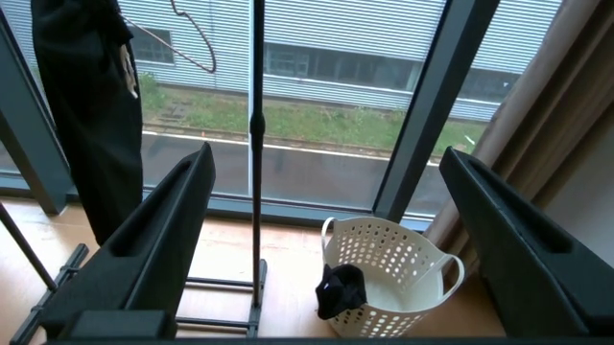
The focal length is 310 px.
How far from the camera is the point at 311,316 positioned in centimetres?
118.3

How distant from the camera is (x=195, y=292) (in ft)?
3.962

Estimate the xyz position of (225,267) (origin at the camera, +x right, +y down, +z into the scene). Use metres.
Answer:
(-0.332, 0.400, 1.301)

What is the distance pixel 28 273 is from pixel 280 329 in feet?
3.301

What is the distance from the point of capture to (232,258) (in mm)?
1340

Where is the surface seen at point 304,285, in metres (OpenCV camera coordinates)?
(0.000, 0.465, 1.280)

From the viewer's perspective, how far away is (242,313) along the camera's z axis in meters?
1.167

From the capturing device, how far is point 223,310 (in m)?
1.172

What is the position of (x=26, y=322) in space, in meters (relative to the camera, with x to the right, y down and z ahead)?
(-0.953, 0.512, 1.045)

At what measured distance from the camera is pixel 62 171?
1.472 metres

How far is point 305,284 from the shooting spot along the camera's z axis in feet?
4.201

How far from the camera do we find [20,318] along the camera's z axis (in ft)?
3.500

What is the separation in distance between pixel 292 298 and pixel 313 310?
9.4 cm

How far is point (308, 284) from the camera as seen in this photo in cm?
128.2
